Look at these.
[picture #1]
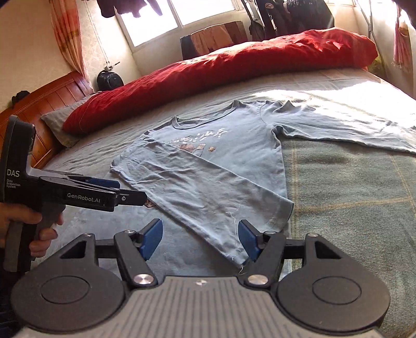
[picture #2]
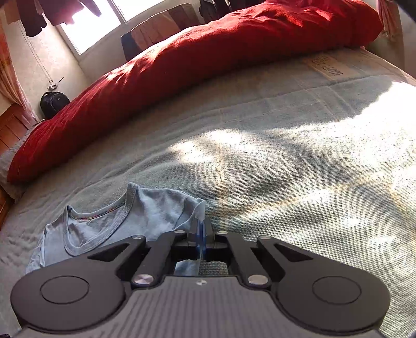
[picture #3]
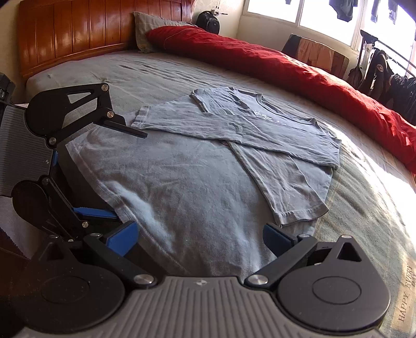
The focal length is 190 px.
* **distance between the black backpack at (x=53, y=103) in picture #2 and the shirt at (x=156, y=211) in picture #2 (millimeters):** 1886
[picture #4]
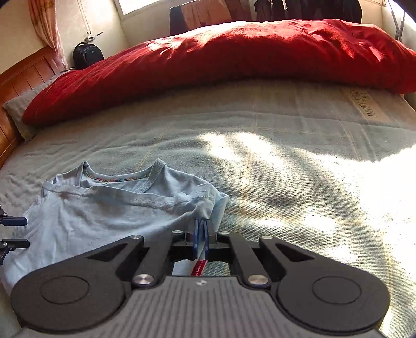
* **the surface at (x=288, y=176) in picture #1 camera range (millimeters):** 219
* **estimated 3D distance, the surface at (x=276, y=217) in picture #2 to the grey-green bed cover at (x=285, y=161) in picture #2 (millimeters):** 61
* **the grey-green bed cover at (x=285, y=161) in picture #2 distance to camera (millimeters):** 176
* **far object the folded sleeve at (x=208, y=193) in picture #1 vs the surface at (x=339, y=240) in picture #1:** folded sleeve at (x=208, y=193) in picture #1
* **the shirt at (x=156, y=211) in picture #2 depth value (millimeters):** 193
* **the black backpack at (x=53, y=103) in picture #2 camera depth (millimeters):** 1313
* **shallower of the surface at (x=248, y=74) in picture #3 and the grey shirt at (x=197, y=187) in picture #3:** grey shirt at (x=197, y=187) in picture #3
